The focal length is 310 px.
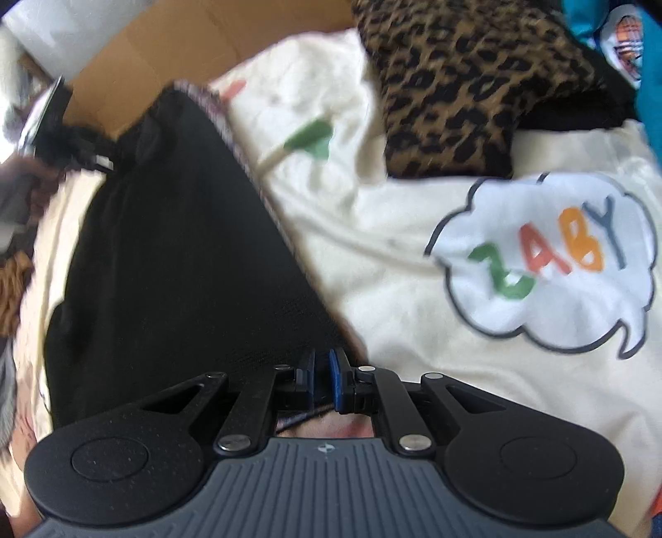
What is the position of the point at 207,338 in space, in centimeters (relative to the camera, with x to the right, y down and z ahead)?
(-8.5, 3.9, 20.2)

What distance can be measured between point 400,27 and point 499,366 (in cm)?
26.5

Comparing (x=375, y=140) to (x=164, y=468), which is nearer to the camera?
(x=164, y=468)

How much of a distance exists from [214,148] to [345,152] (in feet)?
0.484

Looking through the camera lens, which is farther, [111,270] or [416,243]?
[111,270]

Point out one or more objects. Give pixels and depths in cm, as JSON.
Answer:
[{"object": "printed speech bubble", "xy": [546, 265], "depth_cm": 15.4}, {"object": "leopard-print cloth", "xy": [464, 83], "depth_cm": 17.5}, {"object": "black garment", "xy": [174, 257], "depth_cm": 24.7}, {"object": "cream printed blanket", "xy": [393, 257], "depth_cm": 18.0}]

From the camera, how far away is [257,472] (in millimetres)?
48

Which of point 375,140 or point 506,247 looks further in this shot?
point 375,140

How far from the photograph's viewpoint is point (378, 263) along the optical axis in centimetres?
18.6

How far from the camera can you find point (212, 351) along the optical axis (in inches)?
7.65

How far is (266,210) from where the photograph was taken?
22.4 cm

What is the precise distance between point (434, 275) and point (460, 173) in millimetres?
73

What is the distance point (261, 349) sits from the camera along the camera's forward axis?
0.183m

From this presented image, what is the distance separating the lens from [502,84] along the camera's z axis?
0.511 ft

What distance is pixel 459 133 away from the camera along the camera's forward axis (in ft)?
0.583

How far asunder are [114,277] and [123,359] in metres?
0.097

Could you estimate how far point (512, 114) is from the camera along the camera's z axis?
0.159 meters

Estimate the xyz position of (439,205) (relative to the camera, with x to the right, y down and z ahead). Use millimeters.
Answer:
(70, -49, 181)
